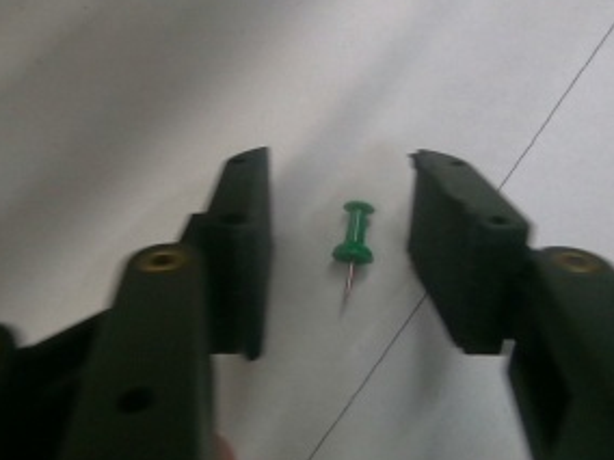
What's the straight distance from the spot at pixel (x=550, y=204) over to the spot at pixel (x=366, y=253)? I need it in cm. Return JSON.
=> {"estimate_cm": 4.7}
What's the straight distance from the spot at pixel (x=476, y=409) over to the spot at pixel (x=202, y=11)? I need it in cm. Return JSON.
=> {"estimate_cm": 11.5}
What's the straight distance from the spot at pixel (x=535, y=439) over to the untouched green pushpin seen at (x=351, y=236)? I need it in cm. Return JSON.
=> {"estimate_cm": 5.2}
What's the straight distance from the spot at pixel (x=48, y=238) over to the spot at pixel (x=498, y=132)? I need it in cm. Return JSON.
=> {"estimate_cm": 10.8}
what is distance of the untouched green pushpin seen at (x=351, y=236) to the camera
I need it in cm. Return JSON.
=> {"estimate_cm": 10.3}
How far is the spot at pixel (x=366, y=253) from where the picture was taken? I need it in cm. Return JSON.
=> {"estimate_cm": 10.2}
